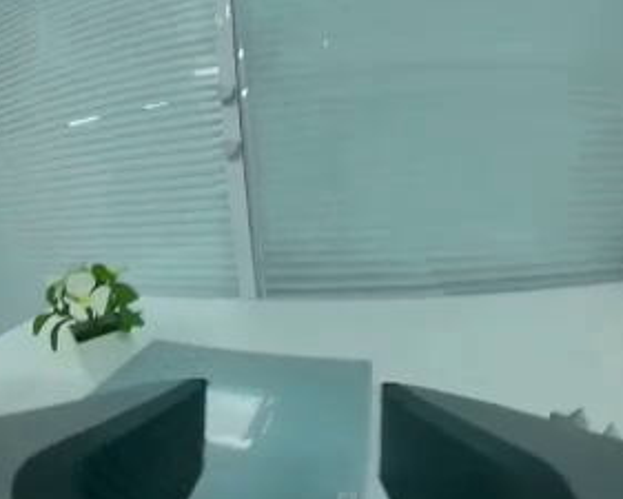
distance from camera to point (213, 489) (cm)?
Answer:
about 17.2 centimeters
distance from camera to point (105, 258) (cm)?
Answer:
about 64.1 centimeters
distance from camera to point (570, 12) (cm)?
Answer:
about 42.1 centimeters
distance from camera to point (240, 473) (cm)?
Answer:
about 18.4 centimeters
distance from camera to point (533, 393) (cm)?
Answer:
about 30.7 centimeters
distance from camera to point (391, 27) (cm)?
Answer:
about 47.3 centimeters
